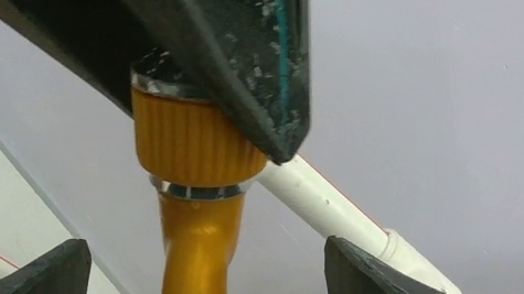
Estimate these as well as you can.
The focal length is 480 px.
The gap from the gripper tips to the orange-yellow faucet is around 41 mm.
